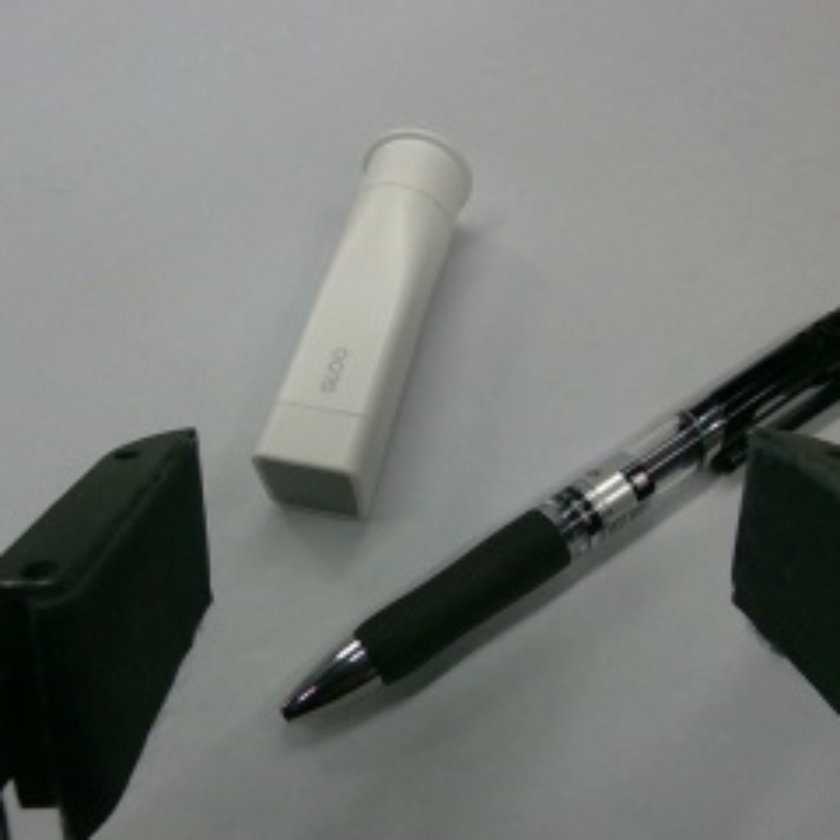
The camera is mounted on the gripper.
What's the range from the camera to the black click pen seen at <596, 509>? -> 0.13 meters
I need the width of the white tube-shaped marker seen at <358, 358>. -> 0.02 meters
Say the depth of the white tube-shaped marker seen at <358, 358>. -> 0.14 meters
Find the distance between the black click pen seen at <596, 509> and the white tube-shaped marker seen at <358, 358>. -> 0.05 meters
